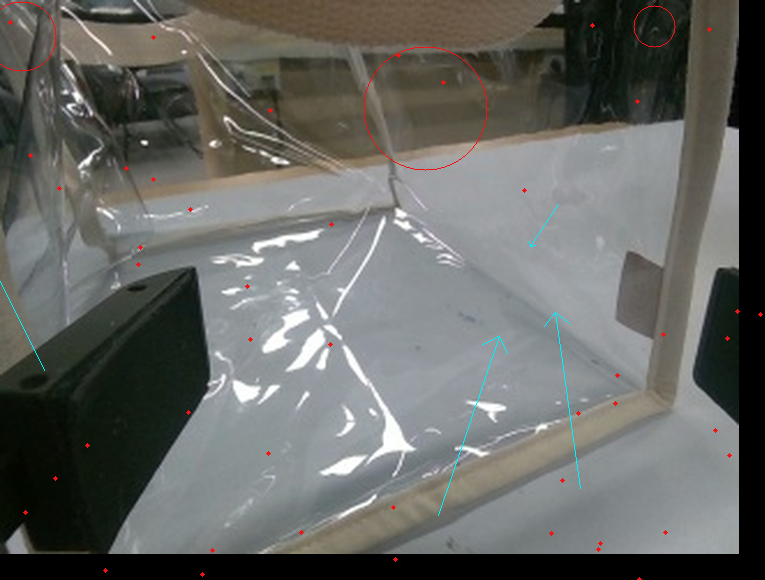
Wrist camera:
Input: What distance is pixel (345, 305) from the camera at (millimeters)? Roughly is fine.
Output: 272 mm
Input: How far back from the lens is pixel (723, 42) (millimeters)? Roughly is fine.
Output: 143 mm
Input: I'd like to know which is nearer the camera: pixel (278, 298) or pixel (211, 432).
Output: pixel (211, 432)
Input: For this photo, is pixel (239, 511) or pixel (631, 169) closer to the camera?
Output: pixel (239, 511)
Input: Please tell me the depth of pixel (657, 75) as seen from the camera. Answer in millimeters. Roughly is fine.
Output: 173 mm
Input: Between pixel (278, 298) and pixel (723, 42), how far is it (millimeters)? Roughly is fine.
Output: 224 mm
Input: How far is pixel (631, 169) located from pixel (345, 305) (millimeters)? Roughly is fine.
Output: 153 mm
